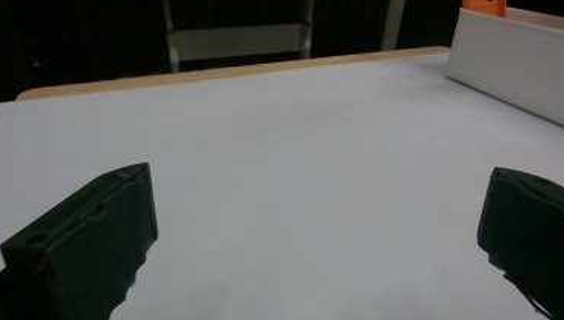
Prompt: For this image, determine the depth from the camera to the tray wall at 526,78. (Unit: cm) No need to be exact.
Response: About 39 cm.

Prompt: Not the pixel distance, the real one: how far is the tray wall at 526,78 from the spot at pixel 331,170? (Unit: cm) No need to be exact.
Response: About 29 cm.

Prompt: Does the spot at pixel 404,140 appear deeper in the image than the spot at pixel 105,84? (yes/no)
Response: No.

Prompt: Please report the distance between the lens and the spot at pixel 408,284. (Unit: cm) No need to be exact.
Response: About 19 cm.

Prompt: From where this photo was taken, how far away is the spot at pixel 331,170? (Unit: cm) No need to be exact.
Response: About 28 cm.

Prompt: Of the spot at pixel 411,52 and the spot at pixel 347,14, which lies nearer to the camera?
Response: The spot at pixel 411,52.

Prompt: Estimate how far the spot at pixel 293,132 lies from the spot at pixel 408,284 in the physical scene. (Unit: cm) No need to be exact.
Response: About 18 cm.

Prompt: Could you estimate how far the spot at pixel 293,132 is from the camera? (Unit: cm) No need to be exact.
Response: About 33 cm.

